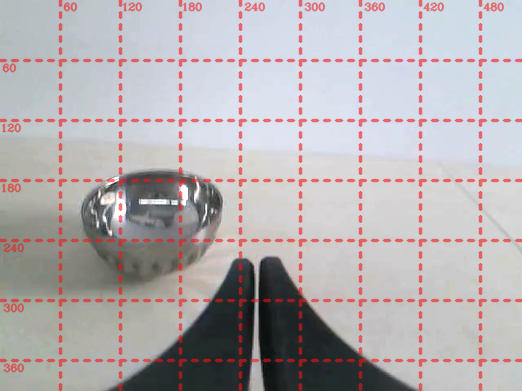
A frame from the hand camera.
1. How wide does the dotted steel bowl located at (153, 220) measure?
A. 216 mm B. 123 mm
B.
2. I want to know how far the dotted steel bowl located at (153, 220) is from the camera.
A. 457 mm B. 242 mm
A.
